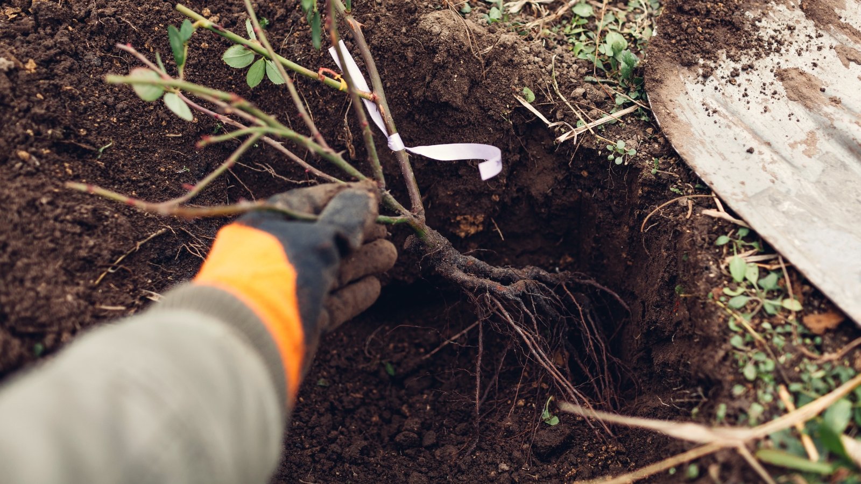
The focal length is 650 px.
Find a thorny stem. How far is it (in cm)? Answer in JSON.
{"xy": [210, 210], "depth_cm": 42.4}
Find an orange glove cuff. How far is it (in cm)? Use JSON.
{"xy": [260, 289], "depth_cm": 42.4}
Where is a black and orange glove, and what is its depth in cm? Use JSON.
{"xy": [303, 267], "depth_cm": 44.4}
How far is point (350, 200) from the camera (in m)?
0.49
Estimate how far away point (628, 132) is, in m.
0.65
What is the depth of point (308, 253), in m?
0.45
